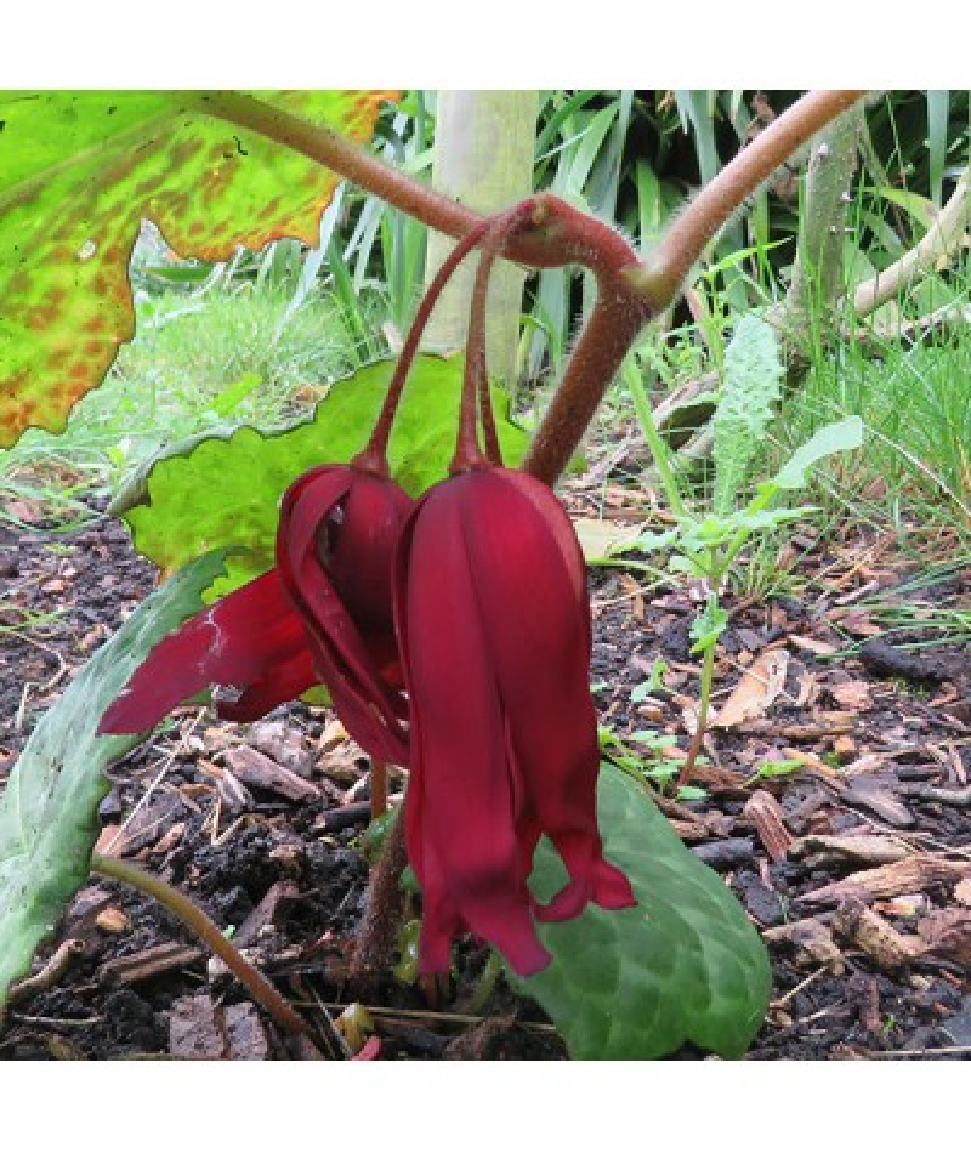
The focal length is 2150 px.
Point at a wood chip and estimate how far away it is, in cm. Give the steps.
Pixel: (268, 775)
Endpoints: (226, 753), (316, 797)
Apparent span = sqrt((316 - 226)^2 + (797 - 753)^2) = 100 px
Actual span: about 1.9 cm
Distance = focal length * actual span / apparent span = 2150 * 1.9 / 100 = 40.9 cm
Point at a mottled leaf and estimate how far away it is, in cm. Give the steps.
Pixel: (268, 464)
Endpoints: (137, 532), (501, 392)
Apparent span = sqrt((501 - 137)^2 + (532 - 392)^2) = 390 px
Actual span: about 6.2 cm
Distance = focal length * actual span / apparent span = 2150 * 6.2 / 390 = 34.2 cm
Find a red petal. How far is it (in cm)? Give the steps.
Pixel: (460, 753)
Endpoints: (426, 501), (523, 972)
Apparent span = sqrt((523 - 426)^2 + (972 - 501)^2) = 481 px
Actual span: about 5.7 cm
Distance = focal length * actual span / apparent span = 2150 * 5.7 / 481 = 25.5 cm
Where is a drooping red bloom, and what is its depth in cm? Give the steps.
Pixel: (496, 712)
Endpoints: (486, 469), (520, 969)
Apparent span = sqrt((520 - 486)^2 + (969 - 469)^2) = 501 px
Actual span: about 6.0 cm
Distance = focal length * actual span / apparent span = 2150 * 6.0 / 501 = 25.7 cm
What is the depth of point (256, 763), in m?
0.425
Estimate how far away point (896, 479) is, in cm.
54.7
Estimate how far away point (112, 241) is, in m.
0.331
